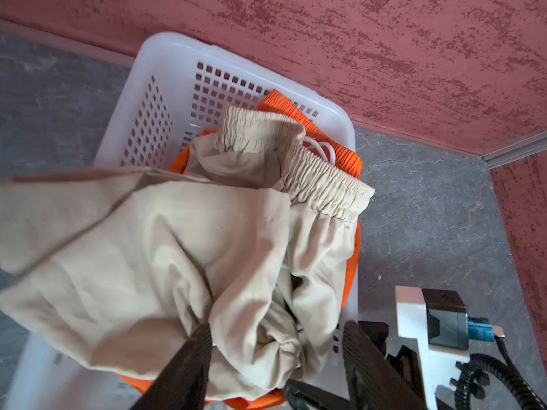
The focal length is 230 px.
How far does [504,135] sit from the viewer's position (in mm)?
565

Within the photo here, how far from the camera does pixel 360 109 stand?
470 millimetres

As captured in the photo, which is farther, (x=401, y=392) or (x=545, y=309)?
(x=545, y=309)

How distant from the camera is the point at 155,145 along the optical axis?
9.90 inches

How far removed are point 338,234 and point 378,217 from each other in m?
0.29

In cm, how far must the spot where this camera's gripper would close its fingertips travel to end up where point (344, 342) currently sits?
2.9

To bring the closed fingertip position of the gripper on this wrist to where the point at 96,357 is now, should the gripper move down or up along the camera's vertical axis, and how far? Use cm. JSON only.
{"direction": "down", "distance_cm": 4.7}

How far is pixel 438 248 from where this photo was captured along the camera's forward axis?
18.72 inches

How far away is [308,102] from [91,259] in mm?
249

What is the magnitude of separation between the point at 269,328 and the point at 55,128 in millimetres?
328

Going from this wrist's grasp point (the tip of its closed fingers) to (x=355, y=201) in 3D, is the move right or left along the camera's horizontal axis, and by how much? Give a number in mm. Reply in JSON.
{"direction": "right", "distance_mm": 68}

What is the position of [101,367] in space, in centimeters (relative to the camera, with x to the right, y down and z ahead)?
(-11.7, 10.3, 15.8)

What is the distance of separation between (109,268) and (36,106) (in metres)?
0.26

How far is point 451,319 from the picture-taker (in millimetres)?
167

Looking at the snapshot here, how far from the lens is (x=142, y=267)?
0.17 m

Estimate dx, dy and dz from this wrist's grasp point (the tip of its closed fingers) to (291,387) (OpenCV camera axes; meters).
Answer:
(0.014, 0.089, 0.095)

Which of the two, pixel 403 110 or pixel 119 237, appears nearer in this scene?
pixel 119 237

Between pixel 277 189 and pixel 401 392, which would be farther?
pixel 277 189

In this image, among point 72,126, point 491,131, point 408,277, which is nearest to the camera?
point 72,126

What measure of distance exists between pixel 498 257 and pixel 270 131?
667 millimetres

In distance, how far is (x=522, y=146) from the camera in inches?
23.58

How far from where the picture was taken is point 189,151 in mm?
241

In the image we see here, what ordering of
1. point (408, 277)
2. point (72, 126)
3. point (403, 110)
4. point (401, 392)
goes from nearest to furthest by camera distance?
point (401, 392) < point (72, 126) < point (408, 277) < point (403, 110)

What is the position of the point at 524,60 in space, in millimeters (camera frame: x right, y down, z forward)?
(401, -216, 358)

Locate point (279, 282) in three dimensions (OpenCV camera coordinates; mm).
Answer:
(5, 60, 191)

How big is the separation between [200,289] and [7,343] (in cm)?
21.2

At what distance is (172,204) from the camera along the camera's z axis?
0.557 feet
